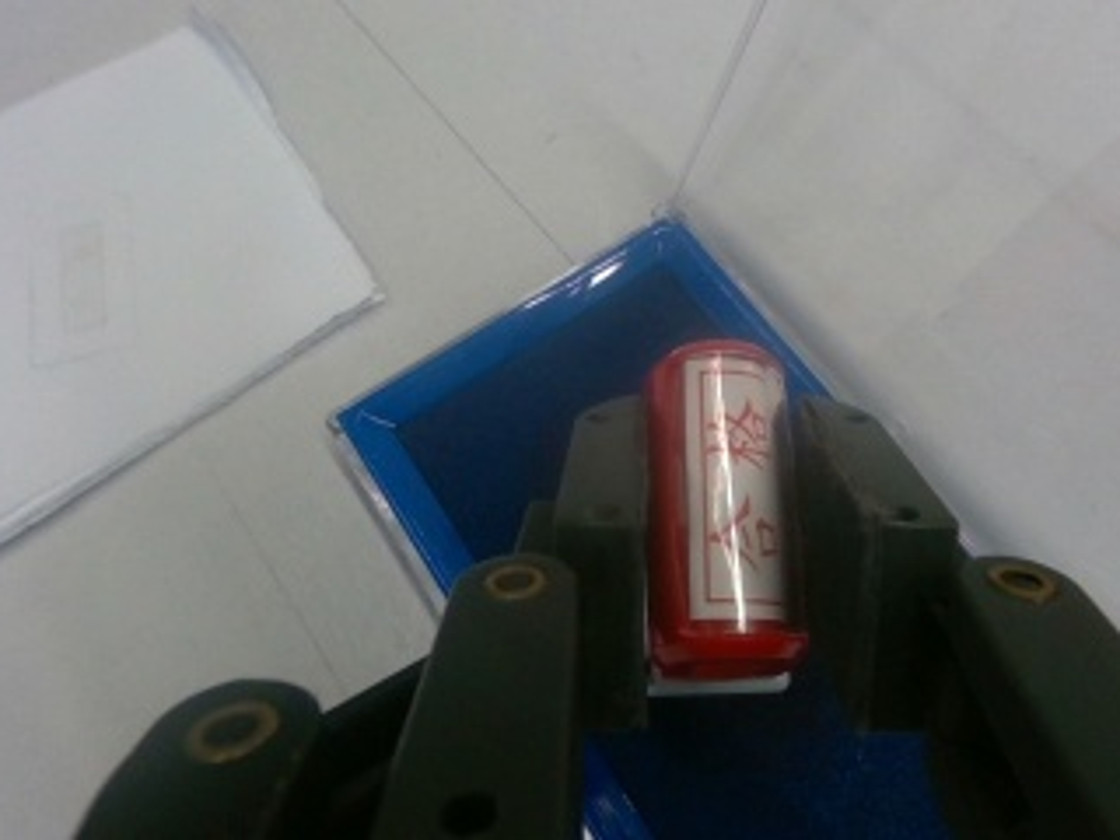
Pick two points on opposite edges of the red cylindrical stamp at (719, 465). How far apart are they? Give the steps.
True size ~ 4.0 cm
Edge pixels: (714, 341), (729, 676)
Size in the image = sqrt((729 - 714)**2 + (676 - 341)**2) = 335 px
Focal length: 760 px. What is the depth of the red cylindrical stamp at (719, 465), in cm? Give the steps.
Distance = focal length * true size / size in the image = 760 * 4.0 / 335 = 9.1 cm
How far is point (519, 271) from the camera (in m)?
0.180
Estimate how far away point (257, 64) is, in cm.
20.5
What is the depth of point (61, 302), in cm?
17.5
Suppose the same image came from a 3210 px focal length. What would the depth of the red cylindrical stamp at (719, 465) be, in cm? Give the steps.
Distance = focal length * true size / size in the image = 3210 * 4.0 / 335 = 38.3 cm
